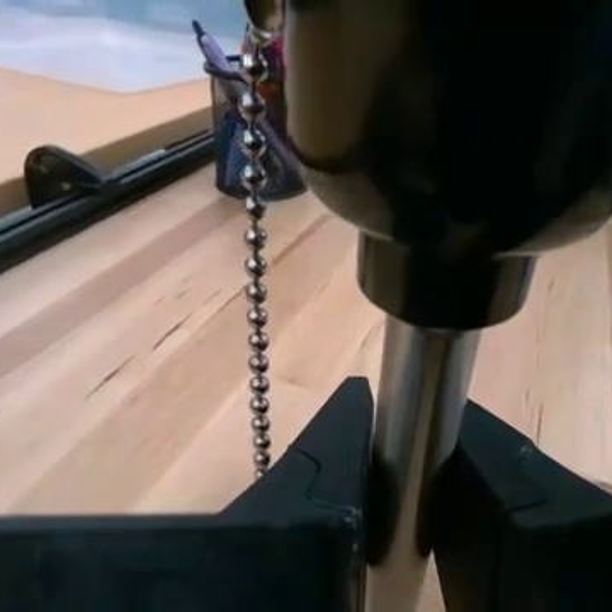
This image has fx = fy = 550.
| lens-to-pen cup seen at column 286, row 186 distance | 37.2 centimeters |
| hand lateral shift for the pen cup seen at column 286, row 186 | Left 5.1 centimeters |
| vertical fingertip jog to the pen cup seen at column 286, row 186 in wrist frame | Up 0.8 centimeters |
